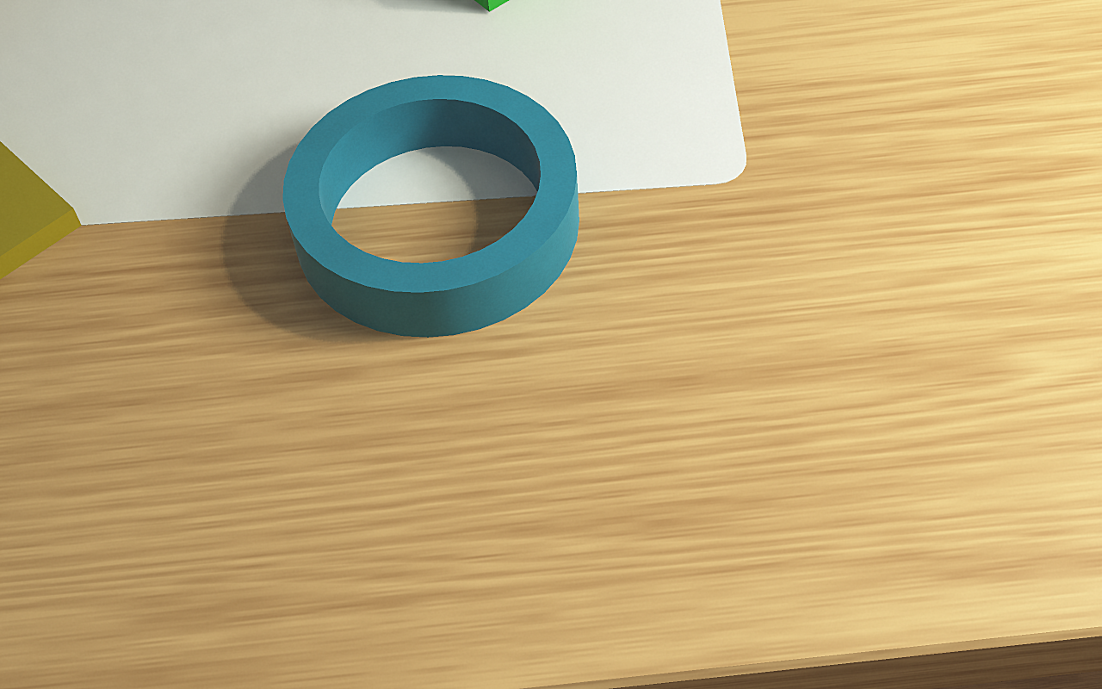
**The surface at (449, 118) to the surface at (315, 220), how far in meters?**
0.070 m

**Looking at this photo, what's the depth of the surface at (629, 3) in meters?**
That's 0.576 m.

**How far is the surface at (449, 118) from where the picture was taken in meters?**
Looks like 0.521 m.

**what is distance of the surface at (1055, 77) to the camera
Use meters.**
Roughly 0.539 m.

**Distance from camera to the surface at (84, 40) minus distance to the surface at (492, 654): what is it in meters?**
It's 0.166 m farther away.

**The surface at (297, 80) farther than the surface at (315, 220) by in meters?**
Estimated 0.076 m.

